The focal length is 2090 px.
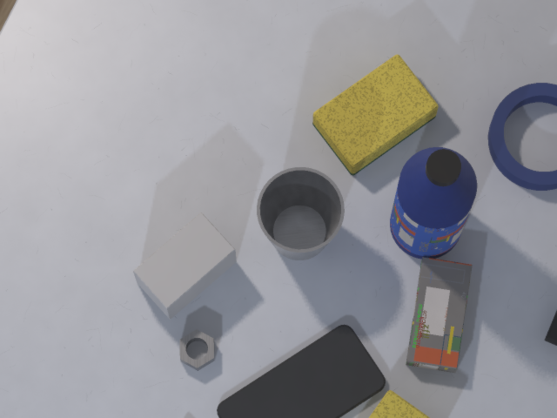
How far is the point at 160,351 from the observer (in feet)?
6.474

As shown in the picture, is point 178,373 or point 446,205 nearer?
point 446,205

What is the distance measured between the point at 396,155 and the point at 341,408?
9.98 inches

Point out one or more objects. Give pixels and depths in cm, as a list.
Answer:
- phone (312, 382): 195.8 cm
- nut (194, 338): 196.1 cm

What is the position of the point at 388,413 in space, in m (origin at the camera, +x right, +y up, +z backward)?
(0.101, -0.188, -1.922)

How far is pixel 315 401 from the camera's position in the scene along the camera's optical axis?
195.4 centimetres

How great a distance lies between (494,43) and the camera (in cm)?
204.4

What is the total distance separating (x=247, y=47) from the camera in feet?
6.702

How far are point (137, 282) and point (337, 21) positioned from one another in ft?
1.067

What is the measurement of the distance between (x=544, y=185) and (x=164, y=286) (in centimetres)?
37.7

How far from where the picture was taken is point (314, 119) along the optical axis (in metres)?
1.999

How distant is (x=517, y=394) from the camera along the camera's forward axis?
196.4cm

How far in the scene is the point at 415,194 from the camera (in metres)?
1.830

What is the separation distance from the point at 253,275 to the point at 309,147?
0.137 metres

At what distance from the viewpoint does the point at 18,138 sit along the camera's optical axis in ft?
6.633

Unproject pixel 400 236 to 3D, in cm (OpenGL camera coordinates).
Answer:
(11.5, -2.6, -195.4)

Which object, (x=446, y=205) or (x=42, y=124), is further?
(x=42, y=124)
